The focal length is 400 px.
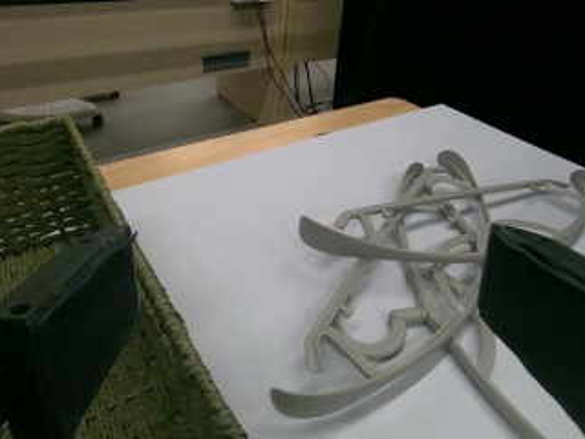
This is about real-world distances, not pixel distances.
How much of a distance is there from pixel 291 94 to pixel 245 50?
0.33 metres

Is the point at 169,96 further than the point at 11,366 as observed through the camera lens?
Yes

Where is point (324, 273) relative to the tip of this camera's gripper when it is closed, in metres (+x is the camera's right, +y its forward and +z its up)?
(0.026, 0.252, -0.042)

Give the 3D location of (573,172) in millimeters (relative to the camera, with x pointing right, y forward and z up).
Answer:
(364, 537, 61)

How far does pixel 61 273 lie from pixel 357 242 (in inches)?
11.46

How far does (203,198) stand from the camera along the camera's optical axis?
435mm

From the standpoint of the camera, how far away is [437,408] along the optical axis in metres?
0.28

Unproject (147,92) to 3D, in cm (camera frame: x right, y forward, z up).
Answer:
(-81.1, 215.1, 70.7)

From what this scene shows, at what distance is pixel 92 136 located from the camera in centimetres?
170.2

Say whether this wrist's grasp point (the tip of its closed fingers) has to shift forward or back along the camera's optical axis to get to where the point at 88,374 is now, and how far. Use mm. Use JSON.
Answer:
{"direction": "back", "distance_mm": 41}

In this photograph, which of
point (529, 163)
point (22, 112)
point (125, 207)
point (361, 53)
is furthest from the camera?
point (22, 112)

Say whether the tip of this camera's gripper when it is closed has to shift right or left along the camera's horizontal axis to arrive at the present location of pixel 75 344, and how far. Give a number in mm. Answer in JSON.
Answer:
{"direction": "left", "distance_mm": 41}

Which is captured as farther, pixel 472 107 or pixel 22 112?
pixel 22 112

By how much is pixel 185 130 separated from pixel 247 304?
5.414ft

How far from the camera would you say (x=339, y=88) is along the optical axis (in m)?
1.49

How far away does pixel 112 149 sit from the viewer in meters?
1.64

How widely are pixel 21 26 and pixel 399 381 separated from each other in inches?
54.00

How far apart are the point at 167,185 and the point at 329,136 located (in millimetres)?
259

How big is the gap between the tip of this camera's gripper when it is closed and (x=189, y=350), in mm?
75

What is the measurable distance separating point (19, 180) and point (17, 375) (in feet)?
1.03

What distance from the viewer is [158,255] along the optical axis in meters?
0.36

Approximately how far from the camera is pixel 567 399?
72 millimetres

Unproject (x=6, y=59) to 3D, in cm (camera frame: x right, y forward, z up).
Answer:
(-85.3, 111.9, 47.7)

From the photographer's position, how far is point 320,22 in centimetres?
173.9

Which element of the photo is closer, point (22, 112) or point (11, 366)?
point (11, 366)

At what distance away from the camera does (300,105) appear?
201.2 centimetres

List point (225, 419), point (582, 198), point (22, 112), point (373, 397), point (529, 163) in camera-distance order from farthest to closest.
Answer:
1. point (22, 112)
2. point (529, 163)
3. point (582, 198)
4. point (373, 397)
5. point (225, 419)
